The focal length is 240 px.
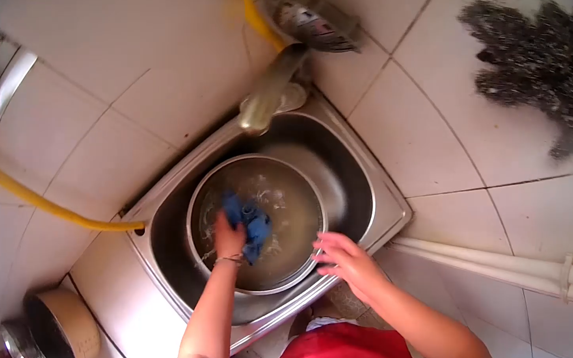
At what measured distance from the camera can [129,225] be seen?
0.432m

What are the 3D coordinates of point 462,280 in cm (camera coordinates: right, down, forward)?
(48.1, 26.5, 48.4)

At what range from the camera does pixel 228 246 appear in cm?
45.1

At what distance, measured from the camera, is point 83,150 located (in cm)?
35.8

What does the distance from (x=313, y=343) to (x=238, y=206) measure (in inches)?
16.17

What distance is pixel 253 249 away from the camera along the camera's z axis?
49.6cm

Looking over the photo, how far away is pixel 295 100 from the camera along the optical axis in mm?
389

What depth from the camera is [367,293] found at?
33.1 cm

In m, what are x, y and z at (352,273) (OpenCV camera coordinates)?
(0.102, 0.146, 0.345)

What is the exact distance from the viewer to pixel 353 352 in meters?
0.449

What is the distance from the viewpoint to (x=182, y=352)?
26.6 centimetres

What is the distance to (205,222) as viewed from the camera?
0.519 metres

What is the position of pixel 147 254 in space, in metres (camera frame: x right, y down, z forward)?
(-0.294, 0.155, 0.432)
